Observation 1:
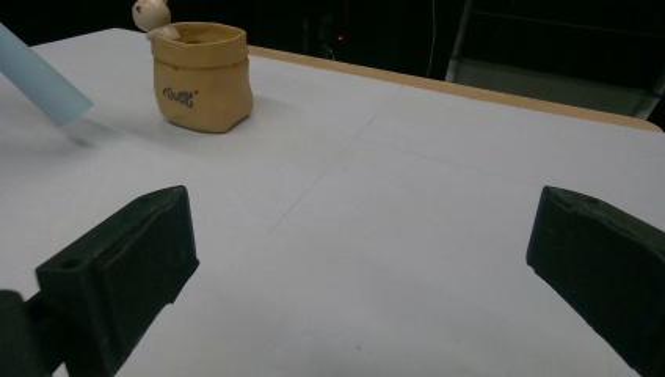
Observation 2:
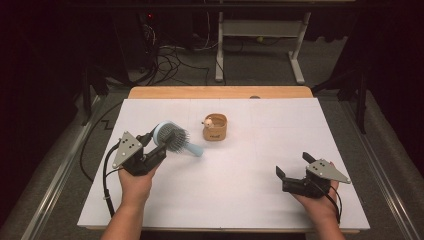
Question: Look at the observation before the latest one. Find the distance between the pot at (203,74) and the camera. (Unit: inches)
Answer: 11

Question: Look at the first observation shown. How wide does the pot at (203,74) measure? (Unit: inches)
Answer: 3

